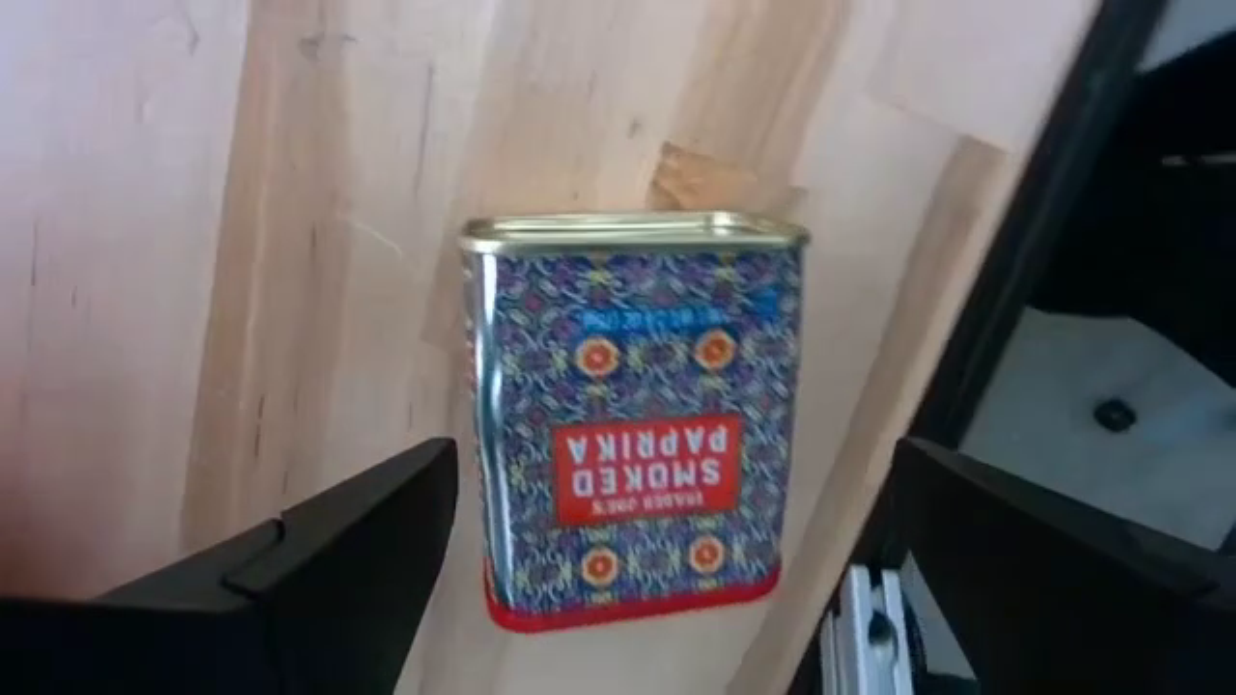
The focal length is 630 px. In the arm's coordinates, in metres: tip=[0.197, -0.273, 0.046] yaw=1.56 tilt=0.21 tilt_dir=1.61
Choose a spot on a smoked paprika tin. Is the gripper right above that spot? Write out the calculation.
Smoked paprika tin: pixel (632, 307)
Going straight down, the gripper lands at: (661, 429)
Offset right in the picture ≈ -0.006 m
Offset up in the picture ≈ 0.025 m
Picture right, in the arm's axes = (cos(yaw), sin(yaw)) = (cos(1.56), sin(1.56)) = (0.011, 1.000)
Picture up, in the arm's axes = (-sin(yaw), cos(yaw)) = (-1.000, 0.011)
Move = offset right · picture right + offset up · picture up = -0.006 · (0.011, 1.000) + 0.025 · (-1.000, 0.011) = (-0.025, -0.006) m
New position = tip + move = (0.197, -0.273) + (-0.025, -0.006) = (0.172, -0.279) m
Length of the move = √((-0.025)² + (-0.006)²) = 0.026 m
Lined up (within 0.02 m)? 0.026 ≥ 0.02, so no
